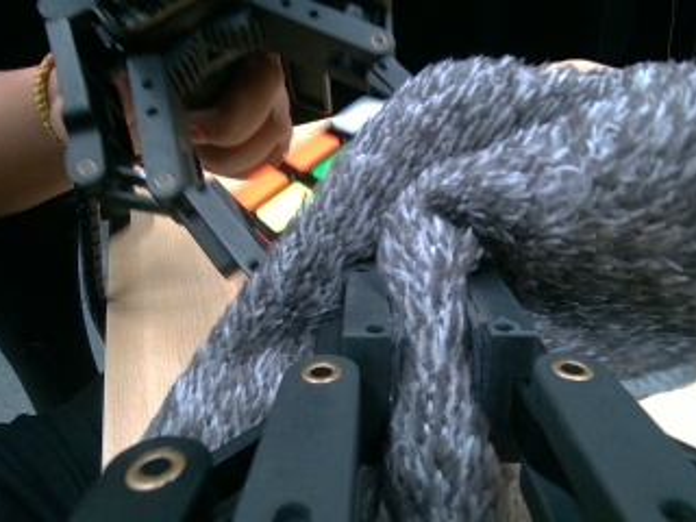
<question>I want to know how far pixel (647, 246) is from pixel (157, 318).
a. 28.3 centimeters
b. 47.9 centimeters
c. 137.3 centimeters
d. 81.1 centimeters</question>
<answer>a</answer>
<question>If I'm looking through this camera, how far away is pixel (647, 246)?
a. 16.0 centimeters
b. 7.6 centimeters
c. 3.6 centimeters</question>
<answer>b</answer>
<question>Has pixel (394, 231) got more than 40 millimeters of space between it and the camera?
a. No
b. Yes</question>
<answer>b</answer>
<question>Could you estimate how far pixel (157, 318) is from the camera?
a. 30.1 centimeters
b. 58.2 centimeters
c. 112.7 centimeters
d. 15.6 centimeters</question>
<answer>a</answer>
